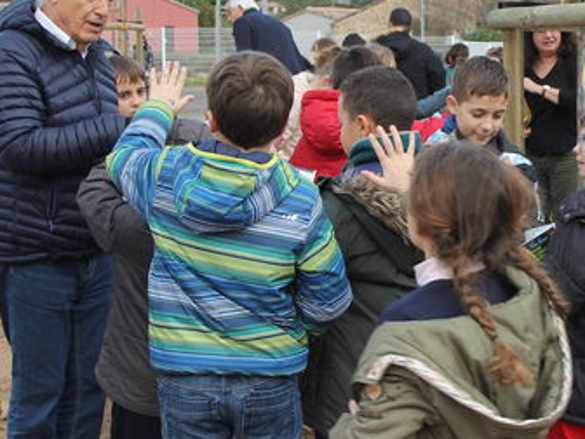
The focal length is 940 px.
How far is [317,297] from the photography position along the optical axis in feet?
8.54

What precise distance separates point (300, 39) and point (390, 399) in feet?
128

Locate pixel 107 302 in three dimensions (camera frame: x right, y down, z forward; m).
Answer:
(-0.65, 0.29, 3.37)

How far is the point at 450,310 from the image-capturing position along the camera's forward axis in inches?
84.2

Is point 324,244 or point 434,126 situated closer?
point 324,244

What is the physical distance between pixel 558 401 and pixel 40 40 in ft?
6.44

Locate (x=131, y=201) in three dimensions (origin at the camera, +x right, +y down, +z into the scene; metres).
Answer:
(-0.44, -0.05, 2.64)

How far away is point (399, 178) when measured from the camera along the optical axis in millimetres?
2693

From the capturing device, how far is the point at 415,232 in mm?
2235

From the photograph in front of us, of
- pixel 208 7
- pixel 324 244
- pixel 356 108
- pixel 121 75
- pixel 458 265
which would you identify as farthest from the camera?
pixel 208 7

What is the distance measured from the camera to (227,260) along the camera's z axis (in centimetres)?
250

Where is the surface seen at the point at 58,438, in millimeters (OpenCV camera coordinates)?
(-835, 780, 3461)

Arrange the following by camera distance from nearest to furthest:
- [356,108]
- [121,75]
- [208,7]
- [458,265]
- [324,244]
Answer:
[458,265]
[324,244]
[356,108]
[121,75]
[208,7]

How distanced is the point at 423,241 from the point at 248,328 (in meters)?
0.59

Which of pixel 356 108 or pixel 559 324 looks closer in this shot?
pixel 559 324

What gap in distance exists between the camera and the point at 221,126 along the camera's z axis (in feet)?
8.33

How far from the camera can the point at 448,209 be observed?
7.07ft

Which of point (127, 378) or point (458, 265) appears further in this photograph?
point (127, 378)

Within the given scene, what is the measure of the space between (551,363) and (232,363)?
846mm

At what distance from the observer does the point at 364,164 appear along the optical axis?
2.89 meters

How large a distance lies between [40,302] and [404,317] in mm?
1470

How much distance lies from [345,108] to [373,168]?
28cm

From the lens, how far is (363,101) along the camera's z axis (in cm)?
303
